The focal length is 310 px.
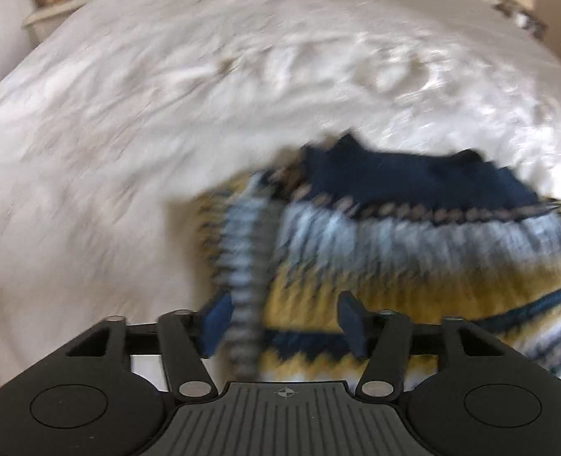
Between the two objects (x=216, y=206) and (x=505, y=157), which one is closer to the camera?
(x=216, y=206)

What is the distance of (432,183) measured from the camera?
271 mm

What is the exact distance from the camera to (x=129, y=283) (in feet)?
0.661

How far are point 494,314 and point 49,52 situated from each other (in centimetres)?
73.5

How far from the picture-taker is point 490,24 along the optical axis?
722 mm

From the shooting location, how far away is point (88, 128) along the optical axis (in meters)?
0.283

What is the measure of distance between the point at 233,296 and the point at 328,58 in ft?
1.235

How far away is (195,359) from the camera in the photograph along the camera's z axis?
0.073m

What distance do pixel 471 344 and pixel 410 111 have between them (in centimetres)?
34.6

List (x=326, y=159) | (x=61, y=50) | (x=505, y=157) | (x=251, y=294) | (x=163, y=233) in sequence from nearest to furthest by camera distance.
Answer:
(x=251, y=294) < (x=163, y=233) < (x=326, y=159) < (x=505, y=157) < (x=61, y=50)

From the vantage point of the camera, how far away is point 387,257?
0.702ft

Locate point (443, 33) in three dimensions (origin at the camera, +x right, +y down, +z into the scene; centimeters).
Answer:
(40.4, -48.4, 57.9)

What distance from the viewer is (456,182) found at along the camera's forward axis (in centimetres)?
27.6

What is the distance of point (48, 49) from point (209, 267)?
0.559 meters

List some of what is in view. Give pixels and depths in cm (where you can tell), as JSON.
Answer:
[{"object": "bedside table", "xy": [46, 19]}, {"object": "bed", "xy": [131, 125], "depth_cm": 28.9}]

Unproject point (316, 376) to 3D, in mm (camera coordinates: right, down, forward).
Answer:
(22, 89, 168)

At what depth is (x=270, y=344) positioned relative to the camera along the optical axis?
7.08 inches

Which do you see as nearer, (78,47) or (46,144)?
(46,144)
